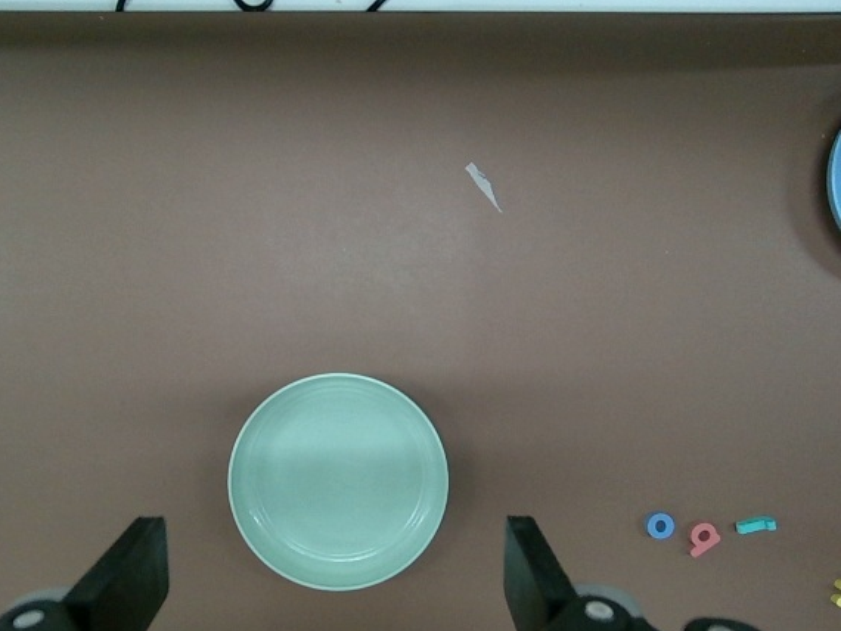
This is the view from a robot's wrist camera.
Q: From this photo, how wide is the green plate at <337, 472> in cm? Reply in plain English.
A: The green plate at <337, 472>: about 19.9 cm.
Q: What depth does the camera see the green plate at <337, 472> at in cm? Reply in plain English.
A: Close to 53.8 cm.
